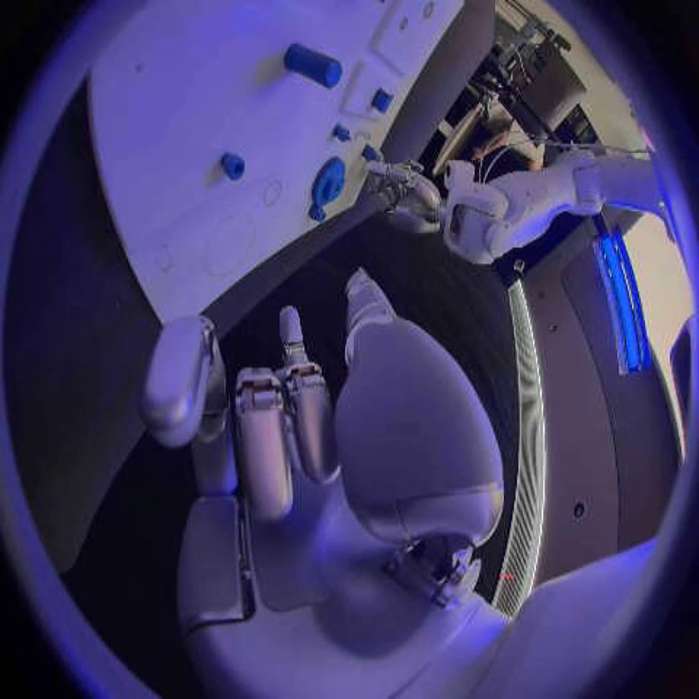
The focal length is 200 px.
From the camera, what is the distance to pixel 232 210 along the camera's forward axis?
0.459ft

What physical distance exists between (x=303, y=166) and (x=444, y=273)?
153.5 cm

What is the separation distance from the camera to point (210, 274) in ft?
0.540

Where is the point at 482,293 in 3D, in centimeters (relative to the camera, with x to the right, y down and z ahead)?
(135.6, -44.4, 160.4)

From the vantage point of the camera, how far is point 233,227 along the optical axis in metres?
0.155

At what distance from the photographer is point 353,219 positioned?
448mm

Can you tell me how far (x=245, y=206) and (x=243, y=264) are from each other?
6.9 centimetres

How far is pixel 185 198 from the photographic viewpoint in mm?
85

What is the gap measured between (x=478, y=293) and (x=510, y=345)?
53.8 centimetres

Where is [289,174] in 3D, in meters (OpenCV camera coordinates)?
(-0.058, -0.148, 0.169)

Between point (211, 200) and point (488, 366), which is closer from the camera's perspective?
point (211, 200)

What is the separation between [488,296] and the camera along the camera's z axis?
165.0cm

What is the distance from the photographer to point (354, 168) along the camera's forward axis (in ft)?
0.880

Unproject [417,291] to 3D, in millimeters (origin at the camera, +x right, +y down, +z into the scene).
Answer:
(461, -294, 1166)

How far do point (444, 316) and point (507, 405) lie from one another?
30.68 inches

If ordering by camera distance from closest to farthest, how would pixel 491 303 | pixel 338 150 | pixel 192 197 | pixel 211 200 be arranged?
pixel 192 197 → pixel 211 200 → pixel 338 150 → pixel 491 303

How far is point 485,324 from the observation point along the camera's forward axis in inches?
55.83

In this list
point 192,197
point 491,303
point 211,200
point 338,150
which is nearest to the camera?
point 192,197

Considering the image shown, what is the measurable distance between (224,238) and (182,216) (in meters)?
0.057

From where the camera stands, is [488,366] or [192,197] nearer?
[192,197]

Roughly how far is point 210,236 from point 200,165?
0.065 m

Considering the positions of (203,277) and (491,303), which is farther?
(491,303)

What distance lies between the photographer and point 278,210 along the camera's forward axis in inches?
7.80
